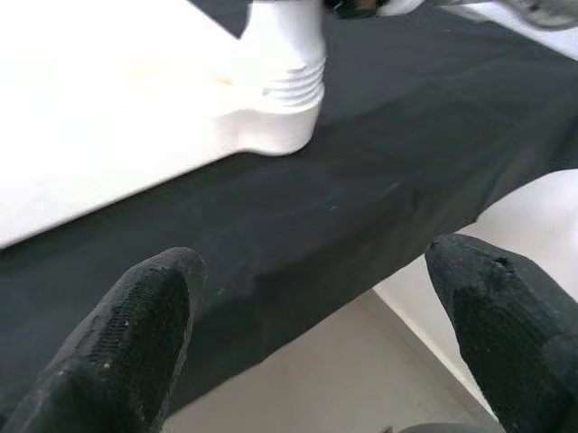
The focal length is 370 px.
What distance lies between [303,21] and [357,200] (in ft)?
0.391

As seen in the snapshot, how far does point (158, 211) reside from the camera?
218 mm

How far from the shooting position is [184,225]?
0.216 metres

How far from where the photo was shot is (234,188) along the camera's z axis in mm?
241

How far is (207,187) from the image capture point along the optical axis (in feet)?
0.779

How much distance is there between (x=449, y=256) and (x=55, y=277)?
7.03 inches

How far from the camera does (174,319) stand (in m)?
0.080

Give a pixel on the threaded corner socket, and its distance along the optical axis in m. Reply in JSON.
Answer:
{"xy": [276, 113], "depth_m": 0.247}

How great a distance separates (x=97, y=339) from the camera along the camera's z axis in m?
0.062

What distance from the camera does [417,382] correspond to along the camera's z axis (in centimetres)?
84.9

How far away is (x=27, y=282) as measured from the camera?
176 mm

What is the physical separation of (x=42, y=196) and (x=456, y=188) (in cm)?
29.8

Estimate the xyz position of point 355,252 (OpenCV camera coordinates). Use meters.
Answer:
(0.044, 0.026, 0.268)

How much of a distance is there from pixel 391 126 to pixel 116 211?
0.222 m

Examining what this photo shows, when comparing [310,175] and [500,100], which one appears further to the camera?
[500,100]

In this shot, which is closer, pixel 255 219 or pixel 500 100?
pixel 255 219

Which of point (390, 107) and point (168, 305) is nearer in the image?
point (168, 305)

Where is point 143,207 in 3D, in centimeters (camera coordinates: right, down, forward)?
(-8.8, -0.5, 21.8)
